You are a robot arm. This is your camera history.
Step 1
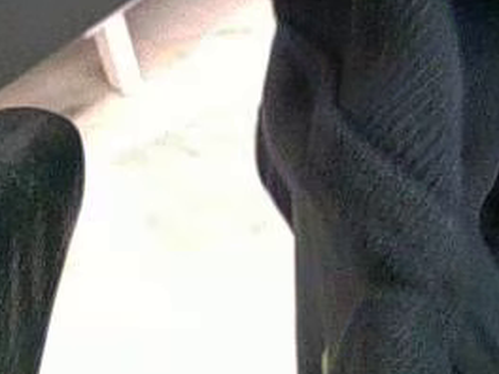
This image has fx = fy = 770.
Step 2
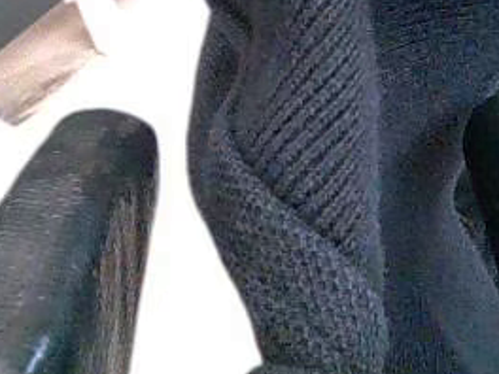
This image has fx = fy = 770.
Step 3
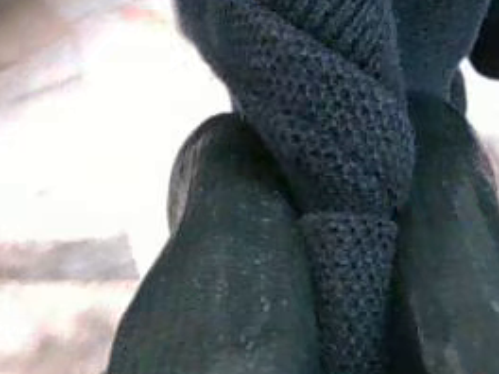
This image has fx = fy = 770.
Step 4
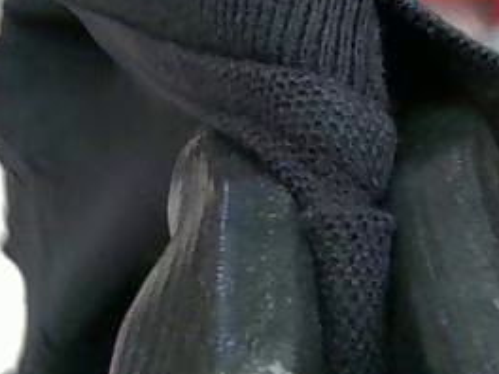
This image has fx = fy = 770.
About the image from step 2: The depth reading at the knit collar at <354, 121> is 74 millimeters.
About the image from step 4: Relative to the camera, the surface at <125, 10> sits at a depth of 95 millimeters.
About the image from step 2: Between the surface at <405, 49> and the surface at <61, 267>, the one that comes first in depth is the surface at <61, 267>.
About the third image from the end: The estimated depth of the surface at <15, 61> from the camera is 1207 millimeters.
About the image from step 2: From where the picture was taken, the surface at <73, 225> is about 72 millimeters away.
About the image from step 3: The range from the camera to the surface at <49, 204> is 985 millimeters.
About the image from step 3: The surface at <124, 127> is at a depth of 1034 millimeters.
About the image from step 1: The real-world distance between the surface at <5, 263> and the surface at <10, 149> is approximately 15 millimeters.
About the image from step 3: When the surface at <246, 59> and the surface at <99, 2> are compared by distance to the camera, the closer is the surface at <246, 59>.
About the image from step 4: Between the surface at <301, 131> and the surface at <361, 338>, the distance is 20 millimeters.
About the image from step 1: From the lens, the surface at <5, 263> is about 75 millimeters away.
